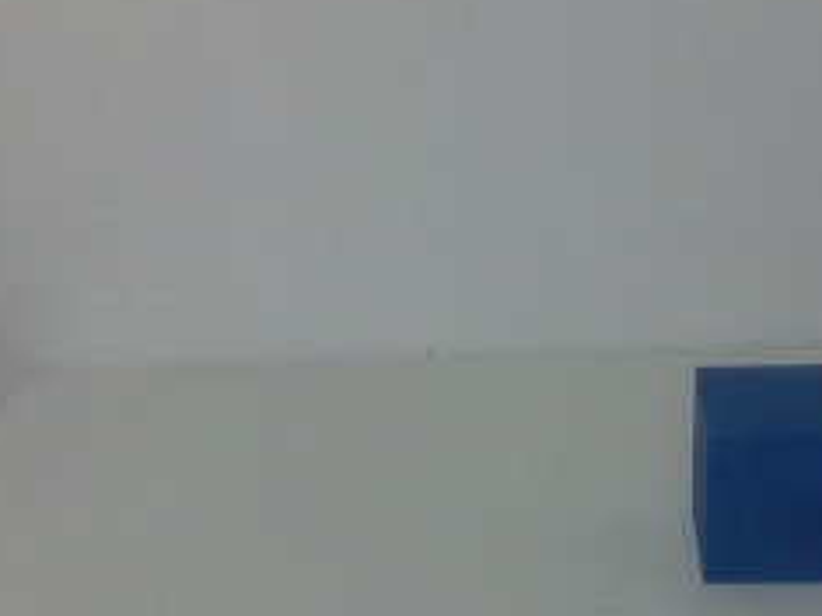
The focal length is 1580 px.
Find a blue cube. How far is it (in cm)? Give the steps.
Position in the image: (788, 470)
Endpoints: (787, 365), (787, 582)
Size in the image = 582 − 365 = 217 px
True size ≈ 6.9 cm
Depth = focal length × true size ÷ size in the image = 1580 × 6.9 ÷ 217 = 50.2 cm
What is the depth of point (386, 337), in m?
0.648
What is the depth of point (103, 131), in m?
0.612
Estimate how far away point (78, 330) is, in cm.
65.1
